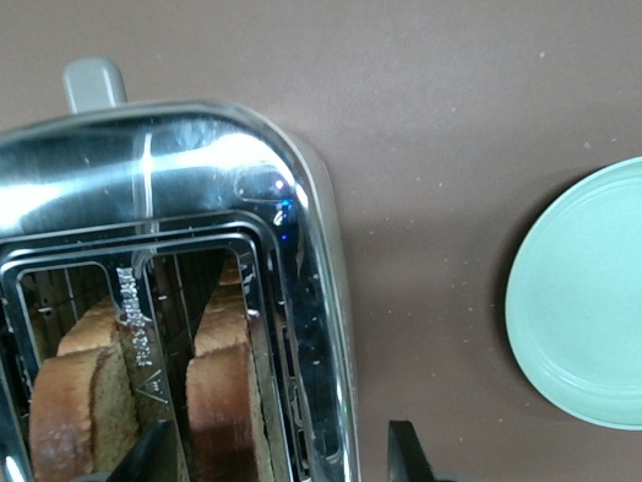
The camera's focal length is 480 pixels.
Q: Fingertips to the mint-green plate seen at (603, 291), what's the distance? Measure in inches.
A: 11.4 in
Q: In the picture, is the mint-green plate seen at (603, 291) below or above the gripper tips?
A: above
